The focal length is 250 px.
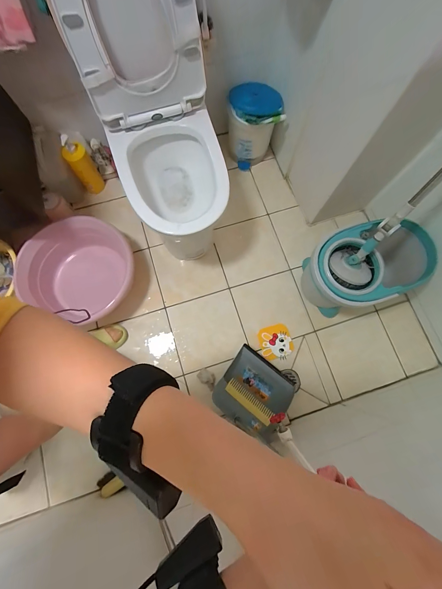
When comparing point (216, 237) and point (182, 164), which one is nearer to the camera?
point (182, 164)

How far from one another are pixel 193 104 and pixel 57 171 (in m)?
0.721

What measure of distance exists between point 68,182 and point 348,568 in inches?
60.16

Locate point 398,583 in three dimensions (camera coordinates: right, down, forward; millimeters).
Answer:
(69, 113, 100)

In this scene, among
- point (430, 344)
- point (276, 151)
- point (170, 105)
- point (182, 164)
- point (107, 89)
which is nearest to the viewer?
point (107, 89)

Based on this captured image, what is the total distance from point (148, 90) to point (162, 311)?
81.8 cm

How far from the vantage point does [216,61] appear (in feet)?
3.400

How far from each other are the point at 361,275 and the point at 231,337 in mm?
599

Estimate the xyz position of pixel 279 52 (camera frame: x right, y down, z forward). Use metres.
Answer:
(0.239, -0.993, 1.046)

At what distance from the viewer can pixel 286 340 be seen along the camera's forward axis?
1158 millimetres

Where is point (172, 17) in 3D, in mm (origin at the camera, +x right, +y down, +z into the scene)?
(-138, -792, 728)

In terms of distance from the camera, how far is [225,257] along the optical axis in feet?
4.045

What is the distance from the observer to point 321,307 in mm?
1191

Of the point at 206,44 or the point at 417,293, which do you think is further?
the point at 417,293

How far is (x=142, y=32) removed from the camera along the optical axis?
75.1 centimetres

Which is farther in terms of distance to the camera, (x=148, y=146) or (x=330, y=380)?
(x=330, y=380)

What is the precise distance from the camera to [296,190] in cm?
135.0

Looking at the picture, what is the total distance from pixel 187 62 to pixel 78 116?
0.596 metres

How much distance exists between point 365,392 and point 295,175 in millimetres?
1110

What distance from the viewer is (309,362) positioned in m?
1.148

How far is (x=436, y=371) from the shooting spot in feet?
3.702

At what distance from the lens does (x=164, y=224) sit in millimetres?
813

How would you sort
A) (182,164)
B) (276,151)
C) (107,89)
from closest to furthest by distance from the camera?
(107,89) < (182,164) < (276,151)
